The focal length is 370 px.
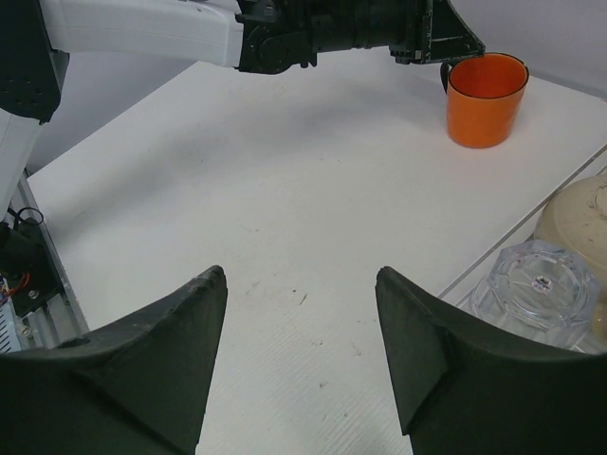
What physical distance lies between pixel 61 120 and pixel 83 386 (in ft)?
2.990

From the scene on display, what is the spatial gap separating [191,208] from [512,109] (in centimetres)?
45.3

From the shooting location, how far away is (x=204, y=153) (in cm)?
62.8

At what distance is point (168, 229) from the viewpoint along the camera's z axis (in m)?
0.549

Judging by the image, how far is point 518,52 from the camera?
0.560m

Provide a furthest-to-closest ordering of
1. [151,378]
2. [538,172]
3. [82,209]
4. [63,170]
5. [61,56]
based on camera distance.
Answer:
[63,170] > [82,209] > [538,172] > [61,56] > [151,378]

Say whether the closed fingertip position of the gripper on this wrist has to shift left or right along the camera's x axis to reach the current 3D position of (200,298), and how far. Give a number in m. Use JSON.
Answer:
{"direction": "left", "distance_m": 0.030}

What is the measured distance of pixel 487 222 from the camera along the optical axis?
0.428m

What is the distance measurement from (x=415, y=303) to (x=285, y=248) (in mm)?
381

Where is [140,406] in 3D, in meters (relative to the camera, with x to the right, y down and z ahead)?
(-0.032, 0.035, 0.072)

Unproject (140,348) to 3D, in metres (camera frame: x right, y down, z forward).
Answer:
(-0.032, 0.023, 0.072)

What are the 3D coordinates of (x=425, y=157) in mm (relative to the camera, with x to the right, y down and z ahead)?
(165, -99, 504)

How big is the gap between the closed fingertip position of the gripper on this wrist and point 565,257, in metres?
0.211

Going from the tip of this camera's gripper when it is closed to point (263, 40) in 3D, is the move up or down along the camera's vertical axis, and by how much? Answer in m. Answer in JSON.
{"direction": "up", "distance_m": 0.219}

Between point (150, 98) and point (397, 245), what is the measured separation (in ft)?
2.063

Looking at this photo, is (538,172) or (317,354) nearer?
(317,354)

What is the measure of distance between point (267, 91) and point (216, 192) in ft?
0.787

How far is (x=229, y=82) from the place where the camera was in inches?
28.74

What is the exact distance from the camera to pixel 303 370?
387mm

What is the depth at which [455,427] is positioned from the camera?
7.4 centimetres

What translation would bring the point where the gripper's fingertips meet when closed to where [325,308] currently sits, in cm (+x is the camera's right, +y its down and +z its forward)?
(2.5, 7.1, 27.0)

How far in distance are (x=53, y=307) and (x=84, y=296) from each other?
5.0 centimetres

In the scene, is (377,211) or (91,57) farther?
(91,57)

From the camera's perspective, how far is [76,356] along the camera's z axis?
5.8 cm

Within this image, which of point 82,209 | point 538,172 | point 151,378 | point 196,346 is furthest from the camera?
point 82,209

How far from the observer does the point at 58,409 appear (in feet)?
0.175

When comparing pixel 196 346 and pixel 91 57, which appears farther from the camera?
pixel 91 57
